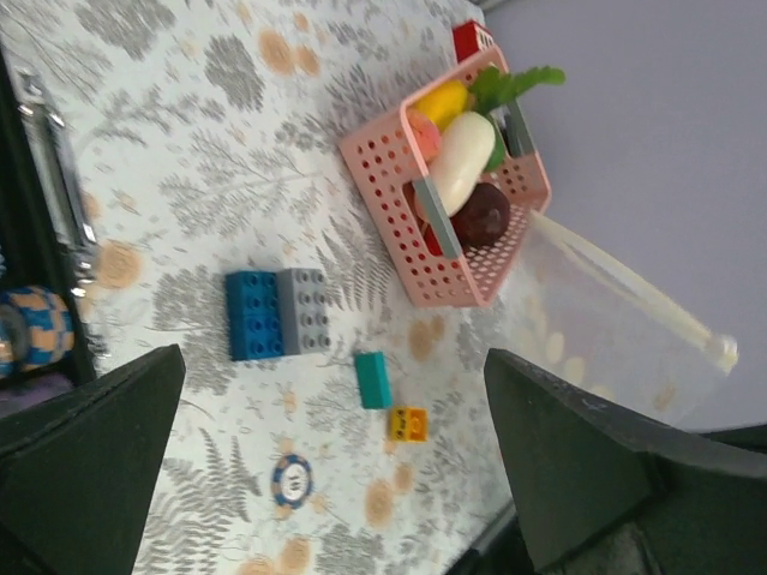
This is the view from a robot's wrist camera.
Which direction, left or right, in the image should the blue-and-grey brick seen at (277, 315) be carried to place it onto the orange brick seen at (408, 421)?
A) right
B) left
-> A) right
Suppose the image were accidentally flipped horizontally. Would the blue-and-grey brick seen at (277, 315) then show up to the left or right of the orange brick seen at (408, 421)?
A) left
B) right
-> B) right
